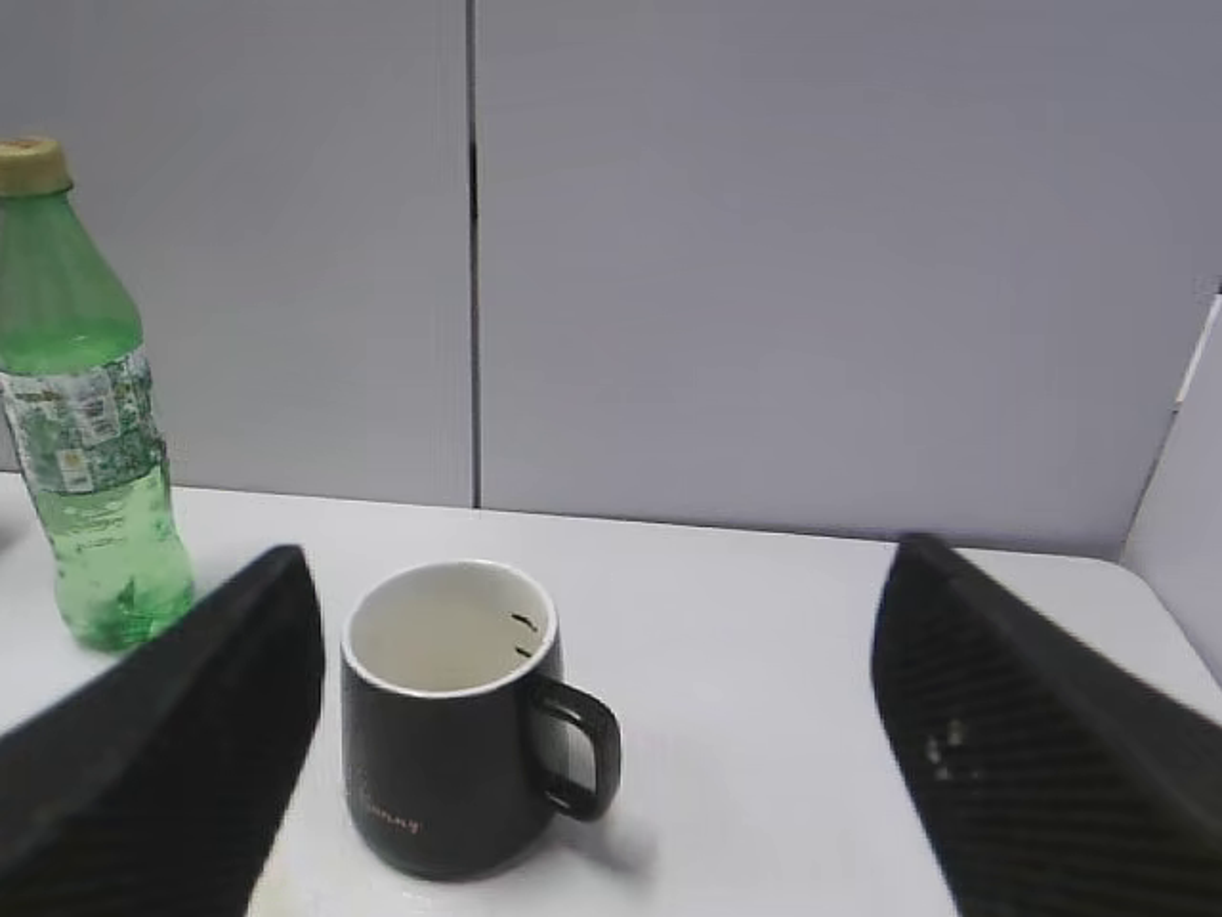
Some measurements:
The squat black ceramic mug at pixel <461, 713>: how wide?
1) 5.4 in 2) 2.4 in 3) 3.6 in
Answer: 3
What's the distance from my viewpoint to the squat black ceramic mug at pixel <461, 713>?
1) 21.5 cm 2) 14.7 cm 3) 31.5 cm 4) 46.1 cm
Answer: 3
